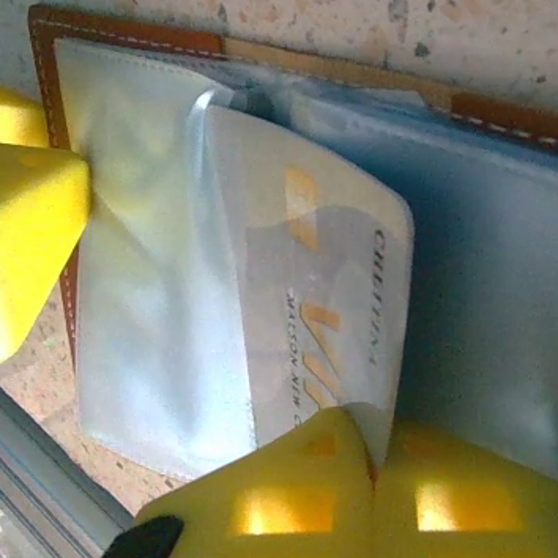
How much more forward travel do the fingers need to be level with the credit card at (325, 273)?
Roughly 0.006 meters.

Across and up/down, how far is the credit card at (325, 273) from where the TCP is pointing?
Approximately 0.007 meters to the left and 0.027 meters up.

